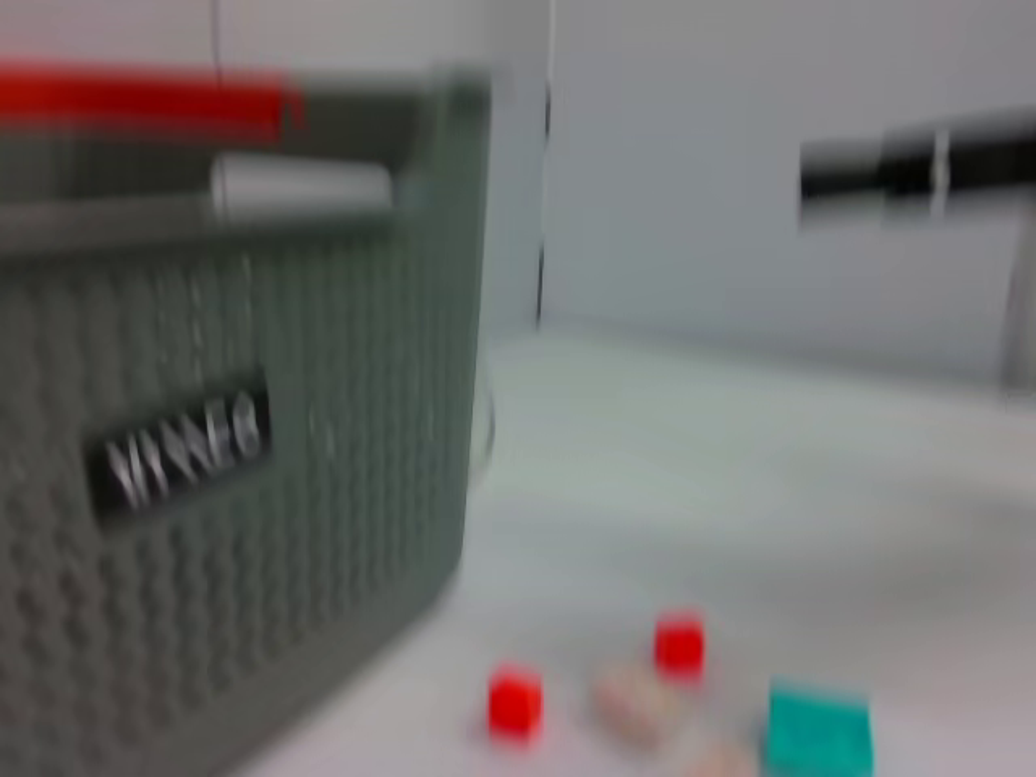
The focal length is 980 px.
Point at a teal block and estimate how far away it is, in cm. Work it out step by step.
Pixel: (819, 732)
Edge pixels: (766, 728), (870, 728)
Apparent size = 870 - 766 = 104 px
True size ≈ 3.2 cm
Distance from the camera = focal length · true size / apparent size = 980 · 3.2 / 104 = 30.2 cm
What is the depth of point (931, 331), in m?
0.805
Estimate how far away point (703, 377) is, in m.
0.781
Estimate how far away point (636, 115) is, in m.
0.866
